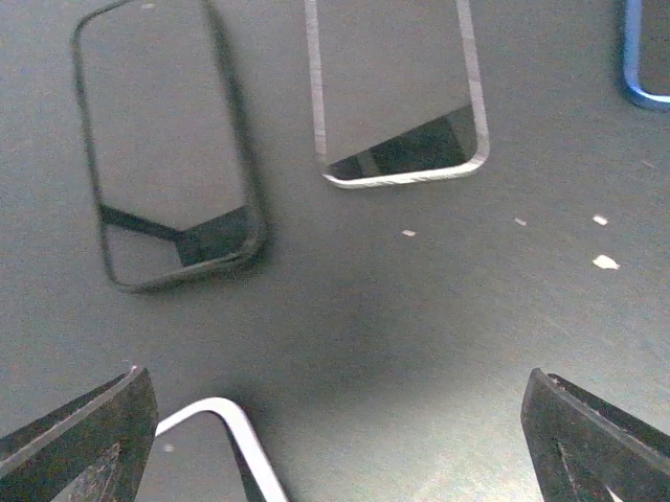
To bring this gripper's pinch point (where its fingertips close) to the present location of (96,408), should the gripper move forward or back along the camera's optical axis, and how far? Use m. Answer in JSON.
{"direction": "back", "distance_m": 0.021}

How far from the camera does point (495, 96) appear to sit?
185mm

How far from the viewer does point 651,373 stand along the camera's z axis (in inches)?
6.10

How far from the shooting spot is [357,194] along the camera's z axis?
0.607ft

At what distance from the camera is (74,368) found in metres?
0.19

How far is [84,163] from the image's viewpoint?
0.21 metres

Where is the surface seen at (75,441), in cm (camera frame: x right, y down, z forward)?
(-4.3, 3.1, 6.8)

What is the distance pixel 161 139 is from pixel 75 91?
6.1 centimetres

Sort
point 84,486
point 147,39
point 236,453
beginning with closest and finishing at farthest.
point 84,486
point 236,453
point 147,39

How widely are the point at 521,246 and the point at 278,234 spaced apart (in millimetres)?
104

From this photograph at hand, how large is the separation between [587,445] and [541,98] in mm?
159

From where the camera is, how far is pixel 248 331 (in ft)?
0.59

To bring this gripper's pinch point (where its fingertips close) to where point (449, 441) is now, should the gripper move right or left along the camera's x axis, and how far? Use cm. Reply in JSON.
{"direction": "right", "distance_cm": 4.4}

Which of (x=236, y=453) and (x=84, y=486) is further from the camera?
(x=236, y=453)

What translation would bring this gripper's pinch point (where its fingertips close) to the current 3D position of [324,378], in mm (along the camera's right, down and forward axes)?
(-6, 19, 76)

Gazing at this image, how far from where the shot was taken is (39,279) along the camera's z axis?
199 millimetres

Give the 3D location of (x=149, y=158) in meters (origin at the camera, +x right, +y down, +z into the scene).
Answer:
(-0.093, -0.047, 0.203)

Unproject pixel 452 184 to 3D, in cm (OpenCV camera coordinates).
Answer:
(5.1, -3.0, 18.0)

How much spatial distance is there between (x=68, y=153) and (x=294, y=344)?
15.5cm

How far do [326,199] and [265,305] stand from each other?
0.06 meters

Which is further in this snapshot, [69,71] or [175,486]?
[69,71]

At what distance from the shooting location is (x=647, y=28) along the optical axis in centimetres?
17.7

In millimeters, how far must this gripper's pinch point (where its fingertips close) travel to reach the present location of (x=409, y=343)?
80

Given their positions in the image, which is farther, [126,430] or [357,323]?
[357,323]

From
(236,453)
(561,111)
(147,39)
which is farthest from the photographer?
(147,39)

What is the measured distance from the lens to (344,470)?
16.4 centimetres
